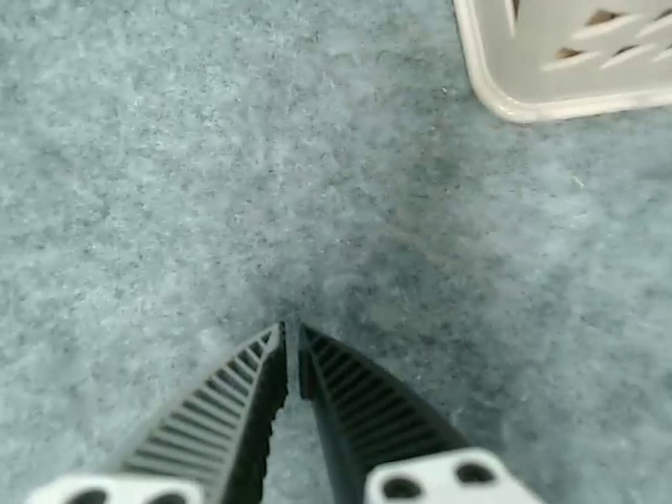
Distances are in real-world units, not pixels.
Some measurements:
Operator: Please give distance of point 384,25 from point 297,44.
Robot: 28 mm
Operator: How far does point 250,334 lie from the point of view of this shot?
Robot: 138 mm
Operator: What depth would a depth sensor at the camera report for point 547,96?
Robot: 142 mm
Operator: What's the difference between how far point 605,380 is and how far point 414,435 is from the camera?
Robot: 46 mm
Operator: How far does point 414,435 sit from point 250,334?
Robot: 65 mm
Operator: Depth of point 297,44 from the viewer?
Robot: 150 mm
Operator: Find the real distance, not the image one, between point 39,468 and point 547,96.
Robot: 183 mm
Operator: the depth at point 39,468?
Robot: 135 mm
